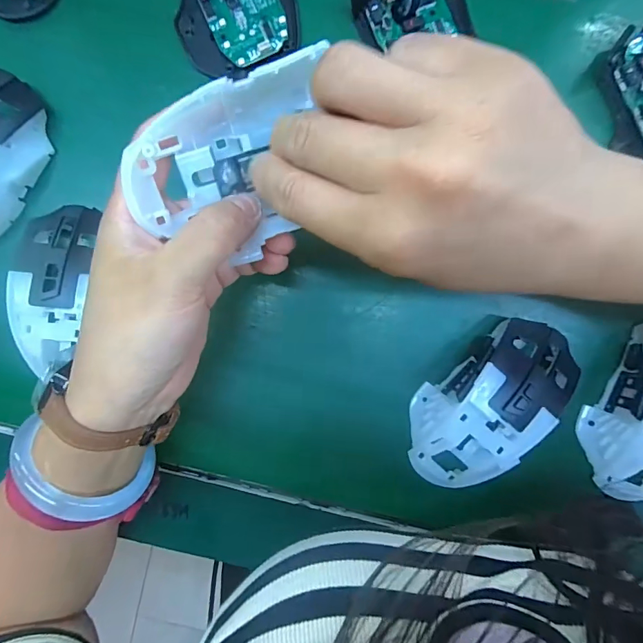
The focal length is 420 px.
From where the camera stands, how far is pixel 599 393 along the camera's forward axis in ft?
0.954

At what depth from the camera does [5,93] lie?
0.237 metres

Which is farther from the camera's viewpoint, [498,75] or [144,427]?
[144,427]

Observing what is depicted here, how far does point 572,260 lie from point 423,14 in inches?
8.10

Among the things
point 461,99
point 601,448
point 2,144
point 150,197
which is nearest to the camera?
point 461,99

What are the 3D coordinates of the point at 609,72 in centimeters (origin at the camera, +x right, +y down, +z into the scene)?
(17.5, -15.3, 27.7)

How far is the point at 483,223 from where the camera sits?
0.432ft

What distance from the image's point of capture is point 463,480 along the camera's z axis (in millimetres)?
276

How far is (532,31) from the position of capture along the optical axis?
1.085ft

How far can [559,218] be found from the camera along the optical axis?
0.140 meters

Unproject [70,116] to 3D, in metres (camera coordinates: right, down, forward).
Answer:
(-0.162, -0.132, 0.257)

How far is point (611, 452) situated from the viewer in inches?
10.72

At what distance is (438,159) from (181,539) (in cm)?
27.3

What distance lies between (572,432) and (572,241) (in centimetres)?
19.0

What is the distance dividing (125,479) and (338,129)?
7.54 inches

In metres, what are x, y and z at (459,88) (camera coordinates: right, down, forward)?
(0.038, -0.065, 0.121)

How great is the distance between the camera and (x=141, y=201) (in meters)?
0.171

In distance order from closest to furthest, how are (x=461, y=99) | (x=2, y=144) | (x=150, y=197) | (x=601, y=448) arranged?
1. (x=461, y=99)
2. (x=150, y=197)
3. (x=2, y=144)
4. (x=601, y=448)

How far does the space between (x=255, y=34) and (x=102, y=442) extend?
0.250 metres

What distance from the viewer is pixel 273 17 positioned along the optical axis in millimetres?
258

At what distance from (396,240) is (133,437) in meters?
0.142

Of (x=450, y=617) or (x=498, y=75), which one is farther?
(x=450, y=617)

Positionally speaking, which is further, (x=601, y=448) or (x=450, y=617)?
(x=601, y=448)
